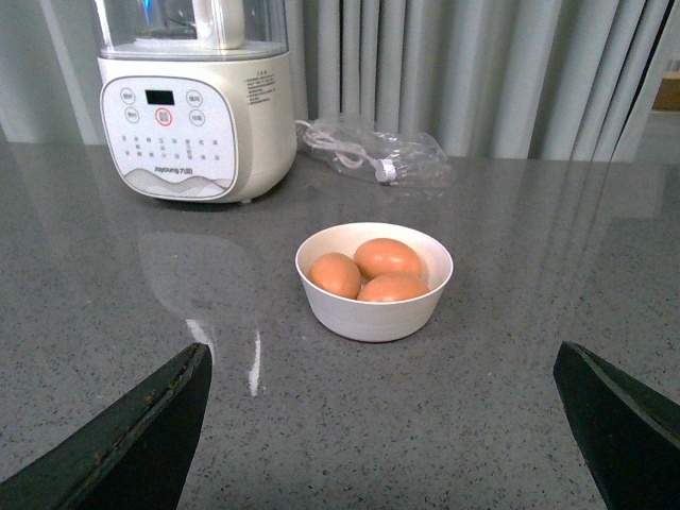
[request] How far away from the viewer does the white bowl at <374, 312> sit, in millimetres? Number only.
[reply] 280
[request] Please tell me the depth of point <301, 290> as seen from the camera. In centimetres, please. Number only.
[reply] 37.0
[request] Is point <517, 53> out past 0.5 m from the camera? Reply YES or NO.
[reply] YES
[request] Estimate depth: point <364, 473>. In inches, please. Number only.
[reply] 8.8
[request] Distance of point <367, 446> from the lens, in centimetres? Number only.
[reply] 23.8
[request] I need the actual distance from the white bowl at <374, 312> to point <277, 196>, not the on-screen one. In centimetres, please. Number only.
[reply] 31.9
